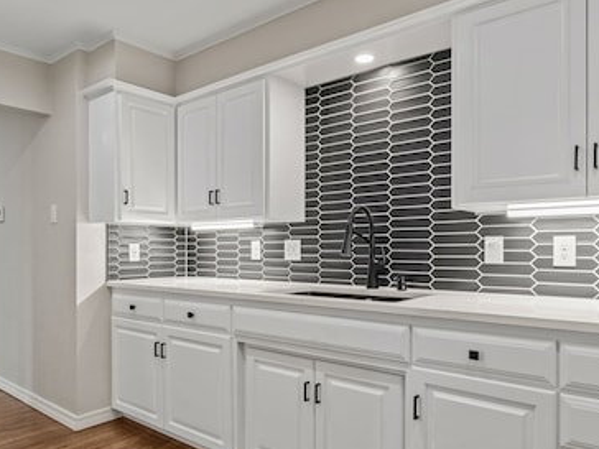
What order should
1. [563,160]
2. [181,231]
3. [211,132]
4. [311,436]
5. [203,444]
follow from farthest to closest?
[181,231]
[211,132]
[203,444]
[311,436]
[563,160]

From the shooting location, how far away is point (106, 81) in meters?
3.19

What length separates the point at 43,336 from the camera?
3542 millimetres

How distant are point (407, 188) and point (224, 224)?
131 cm

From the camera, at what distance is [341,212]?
9.50 feet

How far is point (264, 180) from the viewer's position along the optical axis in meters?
2.84

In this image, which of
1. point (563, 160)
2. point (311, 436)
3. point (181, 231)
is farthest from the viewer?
point (181, 231)

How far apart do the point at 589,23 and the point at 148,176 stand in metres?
2.63

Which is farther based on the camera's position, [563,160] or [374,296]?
[374,296]

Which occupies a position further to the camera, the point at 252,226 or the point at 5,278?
the point at 5,278

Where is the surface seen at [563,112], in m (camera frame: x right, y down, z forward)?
(0.98, -0.42, 1.82)

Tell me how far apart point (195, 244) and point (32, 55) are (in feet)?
5.84

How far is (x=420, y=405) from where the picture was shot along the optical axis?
6.11 ft

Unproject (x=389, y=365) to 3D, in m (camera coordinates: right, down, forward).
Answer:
(0.36, 0.57, 1.96)

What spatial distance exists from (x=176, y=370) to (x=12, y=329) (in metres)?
1.95

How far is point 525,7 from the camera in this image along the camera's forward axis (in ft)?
6.26

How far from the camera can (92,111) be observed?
10.9 ft

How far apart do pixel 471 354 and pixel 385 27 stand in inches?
60.4

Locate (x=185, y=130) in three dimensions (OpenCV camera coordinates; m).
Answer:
(-0.80, -0.65, 3.40)

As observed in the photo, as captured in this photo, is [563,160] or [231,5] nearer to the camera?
[563,160]

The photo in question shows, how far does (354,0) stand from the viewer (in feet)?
8.39

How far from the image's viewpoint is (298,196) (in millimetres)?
2993

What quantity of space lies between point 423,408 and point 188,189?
2162mm
